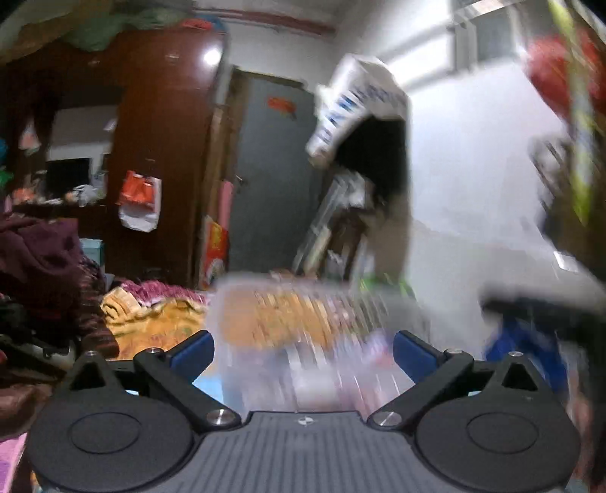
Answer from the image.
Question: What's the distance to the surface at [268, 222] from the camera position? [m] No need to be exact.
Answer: It's roughly 2.60 m from the lens.

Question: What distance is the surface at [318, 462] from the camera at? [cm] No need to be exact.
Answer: It's about 5 cm away.

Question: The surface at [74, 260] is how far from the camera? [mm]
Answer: Estimated at 645 mm.

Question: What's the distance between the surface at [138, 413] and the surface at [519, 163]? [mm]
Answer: About 992 mm.

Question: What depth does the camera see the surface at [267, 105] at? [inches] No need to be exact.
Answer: About 89 in.

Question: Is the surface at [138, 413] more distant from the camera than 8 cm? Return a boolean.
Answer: false

